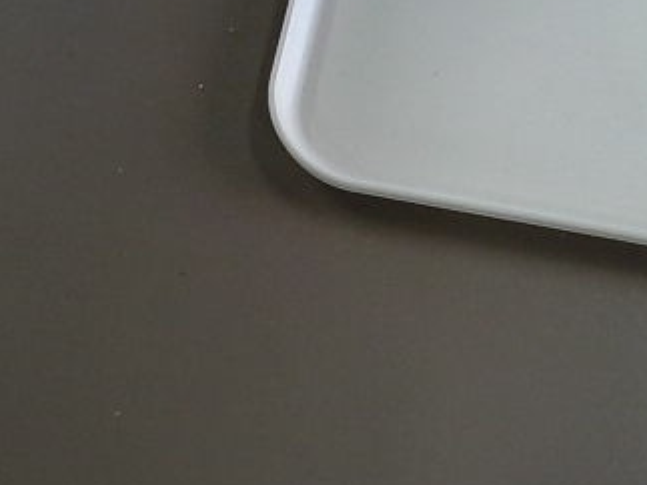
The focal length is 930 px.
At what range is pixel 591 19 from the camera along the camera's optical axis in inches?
13.24

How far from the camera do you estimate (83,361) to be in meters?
0.296

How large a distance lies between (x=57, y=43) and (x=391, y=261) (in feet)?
0.475

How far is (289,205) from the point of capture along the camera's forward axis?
31.4 cm

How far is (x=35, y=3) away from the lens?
337 mm

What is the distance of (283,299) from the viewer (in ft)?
0.997

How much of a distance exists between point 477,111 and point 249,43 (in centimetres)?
8.4

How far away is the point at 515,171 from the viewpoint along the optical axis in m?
0.318

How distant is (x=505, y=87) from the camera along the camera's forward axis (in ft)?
1.075

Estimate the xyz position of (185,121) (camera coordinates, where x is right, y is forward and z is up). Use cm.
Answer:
(-4.9, 32.3, 4.3)

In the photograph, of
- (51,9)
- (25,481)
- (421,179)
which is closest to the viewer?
(25,481)

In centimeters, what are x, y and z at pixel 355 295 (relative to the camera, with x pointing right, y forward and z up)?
(1.0, 30.5, -1.7)

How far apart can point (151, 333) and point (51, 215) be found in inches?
2.17

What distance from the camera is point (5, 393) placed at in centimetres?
29.3

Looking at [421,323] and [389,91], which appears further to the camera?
[389,91]

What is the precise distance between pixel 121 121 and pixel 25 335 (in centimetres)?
8.2

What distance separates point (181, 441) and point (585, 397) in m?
0.128

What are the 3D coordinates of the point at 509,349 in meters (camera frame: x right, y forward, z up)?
(0.059, 0.300, -0.034)

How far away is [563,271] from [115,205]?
5.95 inches

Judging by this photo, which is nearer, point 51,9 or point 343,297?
point 343,297

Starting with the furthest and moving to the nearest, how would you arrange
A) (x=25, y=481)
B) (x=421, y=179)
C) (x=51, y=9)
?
1. (x=51, y=9)
2. (x=421, y=179)
3. (x=25, y=481)

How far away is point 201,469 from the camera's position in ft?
0.940
